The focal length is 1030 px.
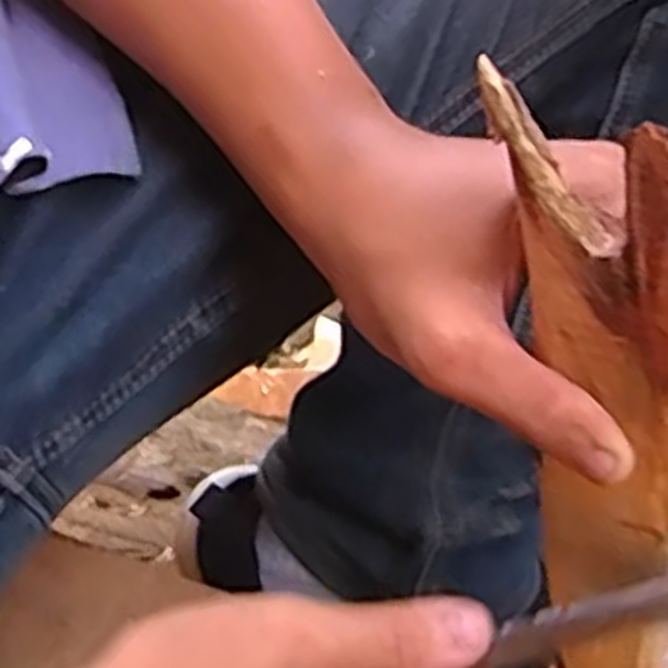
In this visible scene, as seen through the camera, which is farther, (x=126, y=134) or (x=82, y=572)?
(x=82, y=572)

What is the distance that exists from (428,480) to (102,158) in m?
0.223

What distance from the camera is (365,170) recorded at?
0.280 metres

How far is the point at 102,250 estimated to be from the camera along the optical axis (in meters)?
0.308

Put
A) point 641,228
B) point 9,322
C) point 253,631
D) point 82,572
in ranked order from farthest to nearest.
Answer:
point 82,572, point 9,322, point 253,631, point 641,228

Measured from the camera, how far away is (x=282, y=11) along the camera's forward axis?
0.928ft

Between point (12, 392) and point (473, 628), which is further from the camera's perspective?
point (12, 392)

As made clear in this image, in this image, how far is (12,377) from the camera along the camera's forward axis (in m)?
0.298

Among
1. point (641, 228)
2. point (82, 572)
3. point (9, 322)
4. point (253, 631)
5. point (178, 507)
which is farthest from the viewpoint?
point (178, 507)

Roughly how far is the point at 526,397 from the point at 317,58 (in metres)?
0.110

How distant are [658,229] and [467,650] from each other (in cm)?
11.7

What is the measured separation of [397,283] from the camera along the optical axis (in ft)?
0.887

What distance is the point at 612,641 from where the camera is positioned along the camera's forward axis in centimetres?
30.1

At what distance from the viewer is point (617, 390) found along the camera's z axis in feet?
0.849

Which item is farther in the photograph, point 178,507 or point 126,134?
point 178,507

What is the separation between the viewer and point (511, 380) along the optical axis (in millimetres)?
262

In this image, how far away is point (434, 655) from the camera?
261 millimetres

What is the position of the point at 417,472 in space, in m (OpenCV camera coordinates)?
(0.037, 0.061, 0.455)

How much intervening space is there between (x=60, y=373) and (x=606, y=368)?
160 mm

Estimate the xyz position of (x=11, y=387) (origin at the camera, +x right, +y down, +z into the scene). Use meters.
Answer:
(-0.094, 0.016, 0.298)

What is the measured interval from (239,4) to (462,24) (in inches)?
3.50

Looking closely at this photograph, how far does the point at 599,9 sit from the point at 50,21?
0.592ft

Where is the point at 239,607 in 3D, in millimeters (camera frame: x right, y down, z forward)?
(-23, 68, 256)
